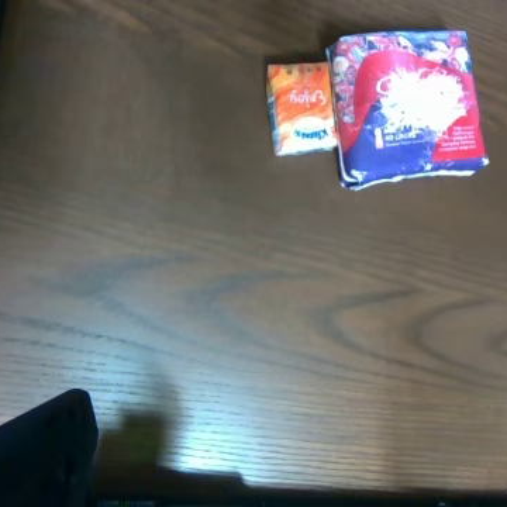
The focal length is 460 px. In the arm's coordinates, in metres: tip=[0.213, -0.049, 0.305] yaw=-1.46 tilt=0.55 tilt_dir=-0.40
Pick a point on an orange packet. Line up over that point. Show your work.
Orange packet: pixel (299, 85)
Spot straight below the gripper: (205, 295)
Offset right in the image ≈ 0.071 m
Offset up in the image ≈ 0.181 m
Image right, in the arm's axes = (cos(yaw), sin(yaw)) = (cos(-1.46), sin(-1.46)) = (0.111, -0.994)
Image up, in the arm's axes = (-sin(yaw), cos(yaw)) = (0.994, 0.111)
Move = offset right × image right + offset up × image up = 0.071 × (0.111, -0.994) + 0.181 × (0.994, 0.111) = (0.188, -0.050) m
Goal = tip + move = (0.213, -0.049) + (0.188, -0.050) = (0.401, -0.099) m
Length of the move = √(0.188² + (-0.050)²) = 0.195 m
Lined up before moving (within 0.02 m)? 0.195 ≥ 0.02, so no
